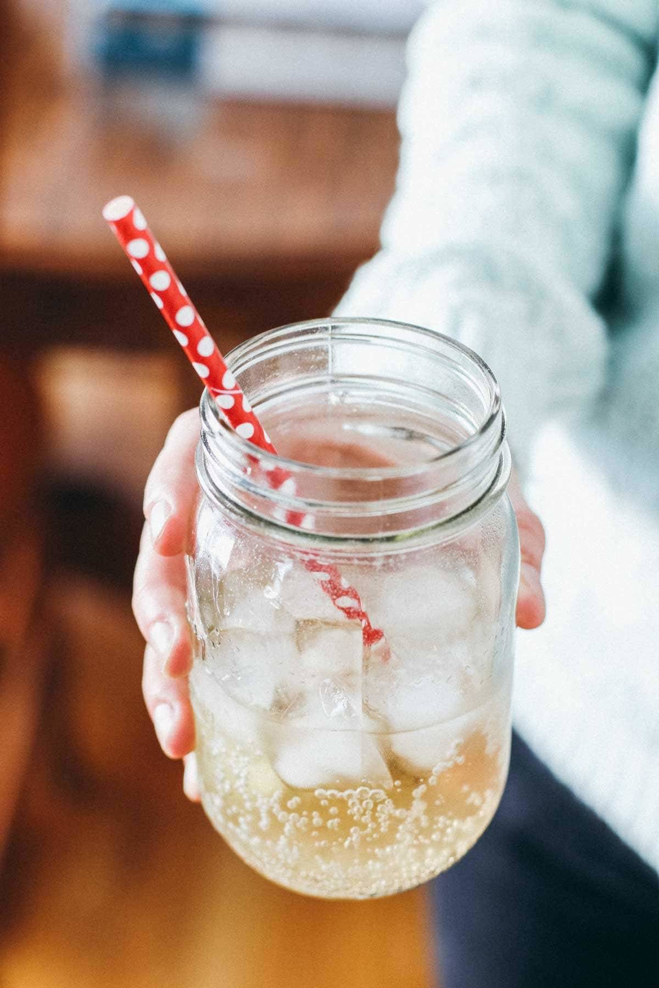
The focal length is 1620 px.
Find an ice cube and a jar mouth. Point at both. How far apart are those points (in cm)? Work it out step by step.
Ice cube: at (328, 759), depth ≈ 38.8 cm
Jar mouth: at (363, 389), depth ≈ 42.4 cm
Gap across the image ≈ 9.1 cm
Depth gap = 42.4 − 38.8 = 3.6 cm
Straight-line distance = √(gap across the image² + depth gap²) = √(9.1² + 3.6²) = 9.8 cm
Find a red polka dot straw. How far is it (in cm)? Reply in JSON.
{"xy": [213, 374], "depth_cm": 36.8}
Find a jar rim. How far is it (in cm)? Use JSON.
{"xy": [356, 473], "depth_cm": 35.7}
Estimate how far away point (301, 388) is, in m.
0.42
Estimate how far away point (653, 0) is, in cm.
50.9
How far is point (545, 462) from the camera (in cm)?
49.8
